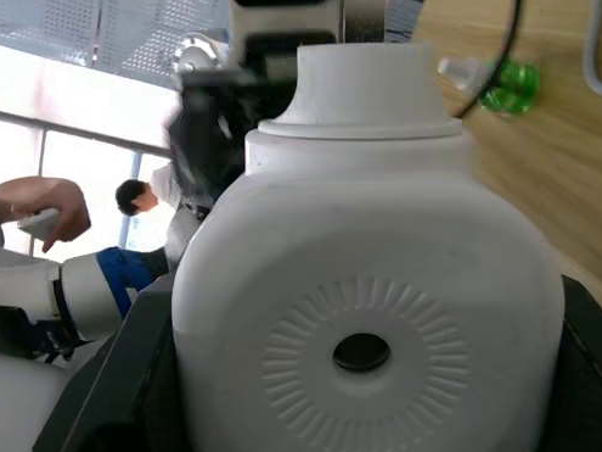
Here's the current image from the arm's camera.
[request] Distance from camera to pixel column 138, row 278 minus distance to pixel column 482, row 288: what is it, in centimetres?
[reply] By about 31 cm.
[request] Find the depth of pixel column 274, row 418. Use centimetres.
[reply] It's roughly 7 cm from the lens.
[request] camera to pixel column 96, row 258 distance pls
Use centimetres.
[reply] That's 37 cm.
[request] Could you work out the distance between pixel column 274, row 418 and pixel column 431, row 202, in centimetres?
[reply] That's roughly 4 cm.
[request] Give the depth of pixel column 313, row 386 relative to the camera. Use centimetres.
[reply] 7 cm or so.
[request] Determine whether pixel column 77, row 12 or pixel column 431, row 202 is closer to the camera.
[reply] That's pixel column 431, row 202.
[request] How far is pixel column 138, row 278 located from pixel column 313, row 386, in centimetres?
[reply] That's roughly 33 cm.
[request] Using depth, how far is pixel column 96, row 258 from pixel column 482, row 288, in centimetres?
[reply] They're about 36 cm apart.
